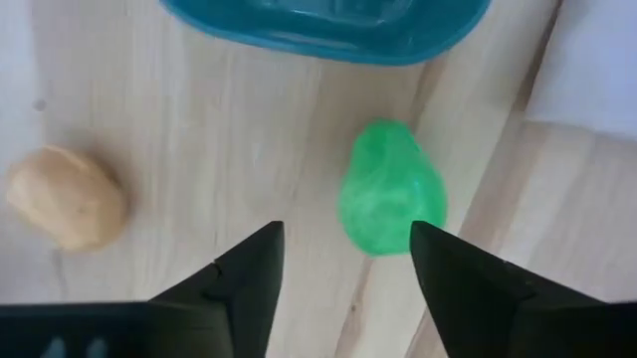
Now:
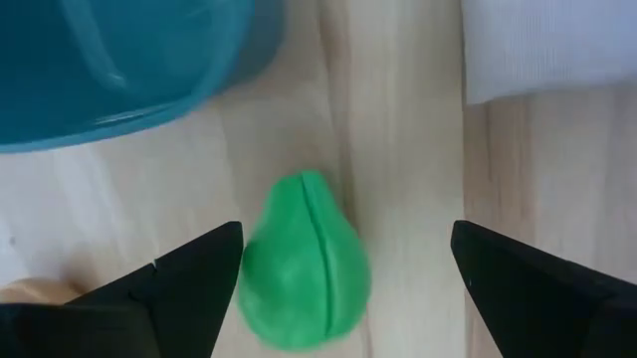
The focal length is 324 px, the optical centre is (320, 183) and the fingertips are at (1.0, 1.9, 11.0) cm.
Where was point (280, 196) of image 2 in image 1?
[370, 140]
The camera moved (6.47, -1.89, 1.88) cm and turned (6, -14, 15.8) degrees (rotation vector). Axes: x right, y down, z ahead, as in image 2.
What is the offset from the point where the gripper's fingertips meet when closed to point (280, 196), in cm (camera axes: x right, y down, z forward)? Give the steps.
In image 1: (370, 140)
Lens distortion: small
With the camera's turn undone = (370, 140) rotated by (-6, 14, -15.8) degrees = (444, 148)
Shift in x = 444 - 280 = 164 px
Pixels from centre = 444 - 320 = 124 px
Depth = (focal length * move right - pixels from centre * move ahead) / shift = (324 * 6.47 - 124 * 1.88) / 164 = (2096.28 - 233.12) / 164 = 1863.16 / 164 = 11.4 cm
Right of the camera = (x - centre x) * depth / focal length = (280 - 320) * 11.4 / 324 = -1.4 cm
Down from the camera = (y - centre y) * depth / focal length = (196 - 183) * 11.4 / 324 = 0.5 cm
From the fingertips = (right, down, depth) - fingertips = (-1.4, 0.5, 11.4) - (1.0, 1.9, 11.0) = (-2.4, -1.4, 0.4) cm
Between the fingers? maybe
